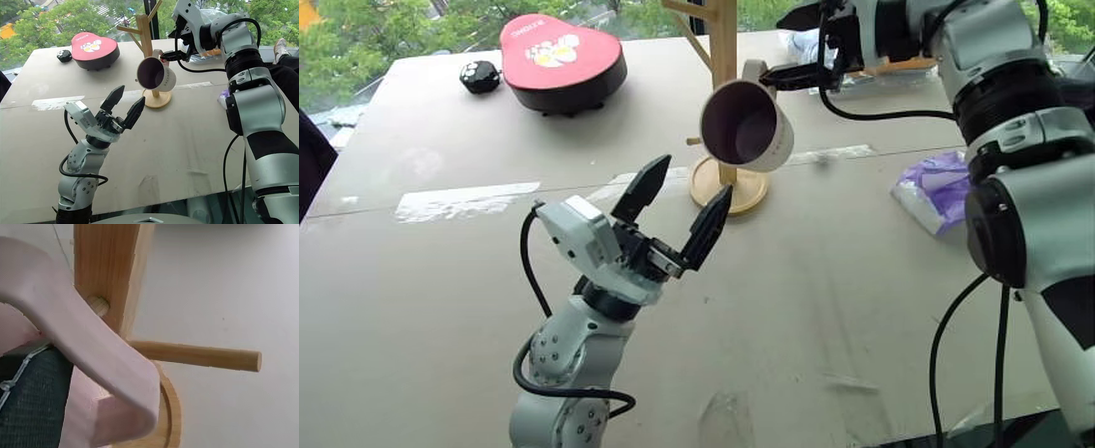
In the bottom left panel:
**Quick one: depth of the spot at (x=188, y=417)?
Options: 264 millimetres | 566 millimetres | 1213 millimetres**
264 millimetres

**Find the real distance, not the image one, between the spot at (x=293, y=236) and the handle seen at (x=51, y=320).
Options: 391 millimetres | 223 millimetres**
391 millimetres

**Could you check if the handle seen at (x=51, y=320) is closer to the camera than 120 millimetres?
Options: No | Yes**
Yes

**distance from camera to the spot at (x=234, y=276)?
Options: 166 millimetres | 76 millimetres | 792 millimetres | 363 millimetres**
363 millimetres

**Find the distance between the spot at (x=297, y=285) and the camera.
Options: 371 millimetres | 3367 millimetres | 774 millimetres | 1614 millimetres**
371 millimetres

